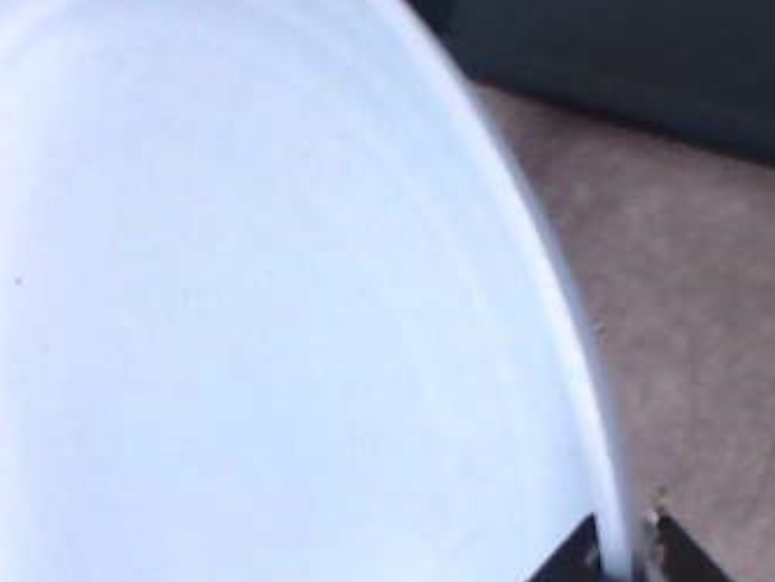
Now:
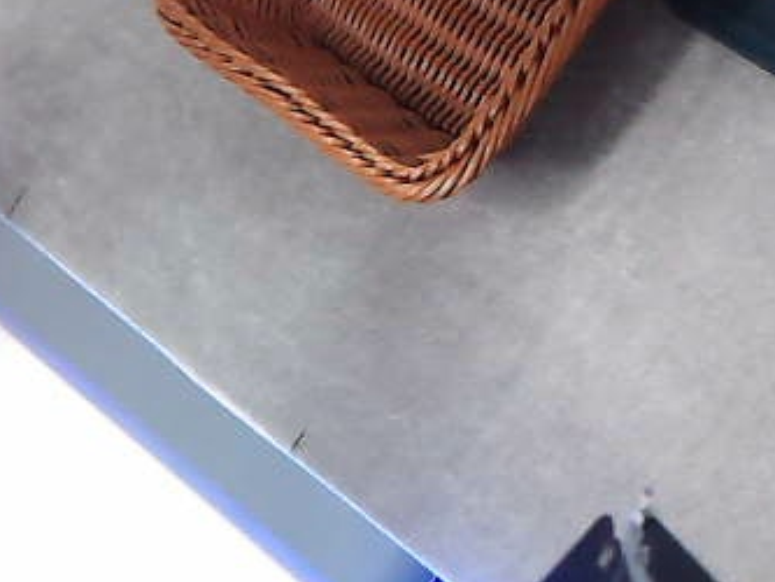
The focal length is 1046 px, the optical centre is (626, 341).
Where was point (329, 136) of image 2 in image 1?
out of view
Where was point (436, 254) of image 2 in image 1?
hidden
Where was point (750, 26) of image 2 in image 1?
hidden
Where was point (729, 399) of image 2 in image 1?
hidden
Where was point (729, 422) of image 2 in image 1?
hidden
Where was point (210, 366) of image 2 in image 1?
out of view
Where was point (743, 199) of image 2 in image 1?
hidden
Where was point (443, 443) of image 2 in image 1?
out of view
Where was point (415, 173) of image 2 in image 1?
hidden
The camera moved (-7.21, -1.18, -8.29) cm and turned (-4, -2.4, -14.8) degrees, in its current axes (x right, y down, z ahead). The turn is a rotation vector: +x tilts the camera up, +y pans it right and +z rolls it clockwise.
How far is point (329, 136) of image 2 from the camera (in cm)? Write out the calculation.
Match in image 1: out of view, so can't triangulate
Estimated depth ≈ 42.1 cm
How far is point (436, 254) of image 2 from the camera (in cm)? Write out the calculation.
Match in image 1: hidden, so can't triangulate
Estimated depth ≈ 45.8 cm
